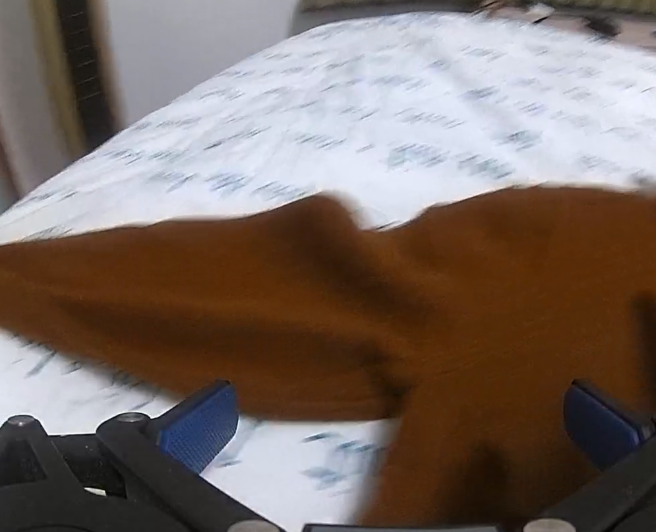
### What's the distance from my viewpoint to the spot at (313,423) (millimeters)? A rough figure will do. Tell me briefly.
Estimated at 187 millimetres.

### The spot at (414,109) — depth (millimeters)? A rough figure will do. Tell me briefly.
375 millimetres.

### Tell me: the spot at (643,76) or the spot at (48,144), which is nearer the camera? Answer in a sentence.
That's the spot at (643,76).

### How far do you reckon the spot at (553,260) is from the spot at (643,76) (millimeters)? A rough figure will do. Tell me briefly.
About 389 millimetres apart.

